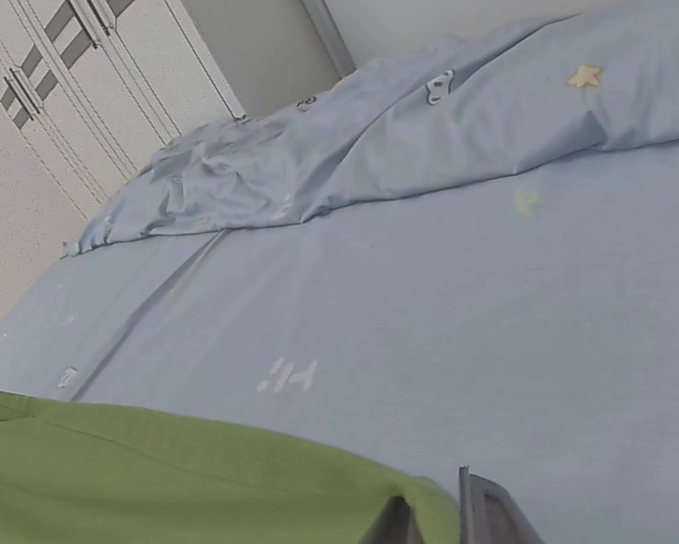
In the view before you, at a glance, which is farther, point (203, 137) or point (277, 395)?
point (203, 137)

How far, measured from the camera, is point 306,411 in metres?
0.287

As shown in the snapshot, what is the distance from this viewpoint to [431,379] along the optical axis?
0.253m

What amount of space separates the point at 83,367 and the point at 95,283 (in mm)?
321

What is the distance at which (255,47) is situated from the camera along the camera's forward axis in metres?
1.279

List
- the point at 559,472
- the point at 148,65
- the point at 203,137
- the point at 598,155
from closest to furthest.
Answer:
1. the point at 559,472
2. the point at 598,155
3. the point at 203,137
4. the point at 148,65

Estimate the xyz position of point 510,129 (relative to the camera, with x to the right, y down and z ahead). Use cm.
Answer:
(15.7, -13.5, 37.8)

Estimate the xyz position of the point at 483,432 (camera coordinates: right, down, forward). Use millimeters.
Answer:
(71, 83, 209)

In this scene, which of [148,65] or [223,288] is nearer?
[223,288]

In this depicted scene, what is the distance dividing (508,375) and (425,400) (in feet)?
0.164

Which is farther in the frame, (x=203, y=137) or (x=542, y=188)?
(x=203, y=137)

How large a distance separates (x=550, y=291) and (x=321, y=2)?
152.1cm

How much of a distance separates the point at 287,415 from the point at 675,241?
0.279 metres

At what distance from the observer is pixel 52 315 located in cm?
81.4

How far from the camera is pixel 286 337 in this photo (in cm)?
36.1

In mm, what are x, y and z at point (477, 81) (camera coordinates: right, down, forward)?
(147, -212, 444)

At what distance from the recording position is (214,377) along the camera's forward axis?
371 millimetres

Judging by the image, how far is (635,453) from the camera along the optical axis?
15.6 cm

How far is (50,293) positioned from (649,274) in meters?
1.152

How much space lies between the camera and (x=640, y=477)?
0.148 meters

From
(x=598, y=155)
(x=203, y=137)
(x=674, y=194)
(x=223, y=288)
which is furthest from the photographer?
(x=203, y=137)

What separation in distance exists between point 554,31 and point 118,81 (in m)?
1.456

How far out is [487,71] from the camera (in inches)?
17.60
